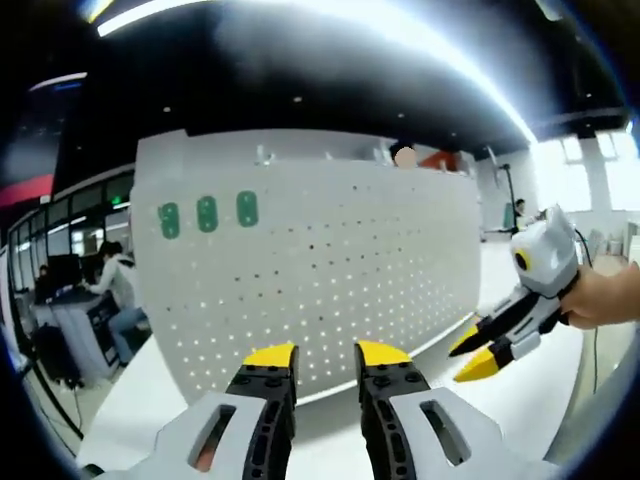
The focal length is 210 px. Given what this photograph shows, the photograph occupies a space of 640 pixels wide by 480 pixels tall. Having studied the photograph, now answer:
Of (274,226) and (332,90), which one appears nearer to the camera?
(274,226)

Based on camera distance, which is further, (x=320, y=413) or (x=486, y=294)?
(x=486, y=294)

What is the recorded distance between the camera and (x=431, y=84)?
73.97 inches

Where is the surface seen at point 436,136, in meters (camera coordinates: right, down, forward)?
(2.195, -2.094, 3.320)

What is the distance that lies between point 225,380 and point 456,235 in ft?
1.698

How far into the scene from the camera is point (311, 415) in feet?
0.819

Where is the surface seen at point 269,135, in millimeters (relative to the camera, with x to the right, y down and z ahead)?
(-763, -1540, 2665)

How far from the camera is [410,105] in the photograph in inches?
94.60

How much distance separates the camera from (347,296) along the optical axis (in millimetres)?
305

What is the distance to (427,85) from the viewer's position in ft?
6.259

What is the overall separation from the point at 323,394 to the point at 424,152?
4.469 meters

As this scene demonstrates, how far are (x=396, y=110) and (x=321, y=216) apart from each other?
315.3cm

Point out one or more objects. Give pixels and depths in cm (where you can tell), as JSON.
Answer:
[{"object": "white perforated mounting plate", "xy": [320, 270], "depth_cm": 28.8}, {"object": "desk", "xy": [76, 297]}]

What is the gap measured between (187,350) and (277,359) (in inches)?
9.13

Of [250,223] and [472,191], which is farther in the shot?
[472,191]

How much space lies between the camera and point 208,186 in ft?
0.750

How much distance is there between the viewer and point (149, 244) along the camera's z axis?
0.656 ft

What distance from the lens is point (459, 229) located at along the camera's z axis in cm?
41.4
